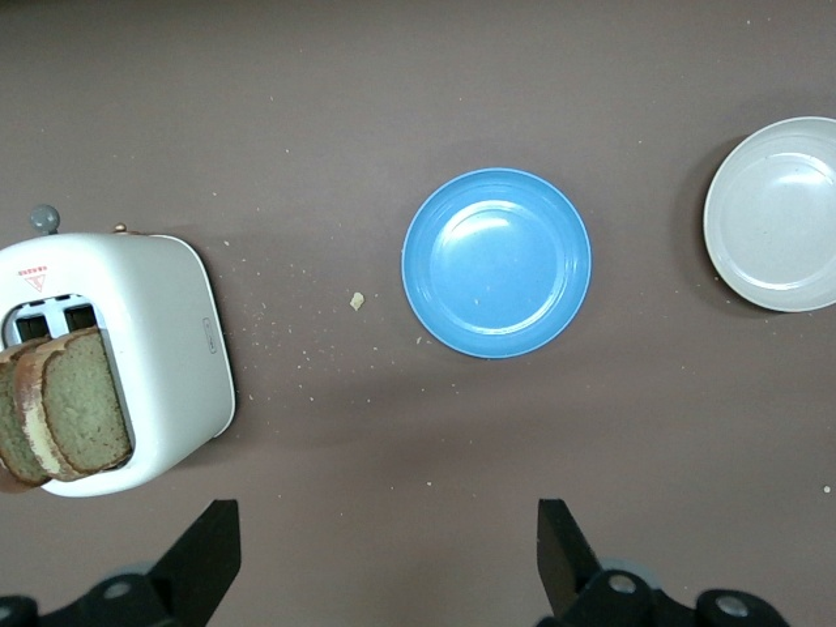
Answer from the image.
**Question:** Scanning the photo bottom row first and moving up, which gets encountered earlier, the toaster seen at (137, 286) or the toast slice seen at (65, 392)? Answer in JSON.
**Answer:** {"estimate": "the toast slice"}

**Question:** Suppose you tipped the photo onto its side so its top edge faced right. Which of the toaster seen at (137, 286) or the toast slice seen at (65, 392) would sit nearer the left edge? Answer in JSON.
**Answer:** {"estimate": "the toast slice"}

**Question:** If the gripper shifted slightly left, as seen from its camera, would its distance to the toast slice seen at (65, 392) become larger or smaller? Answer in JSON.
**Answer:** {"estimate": "smaller"}

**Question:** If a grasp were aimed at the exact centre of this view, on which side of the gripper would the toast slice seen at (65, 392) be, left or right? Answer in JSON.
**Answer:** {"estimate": "left"}

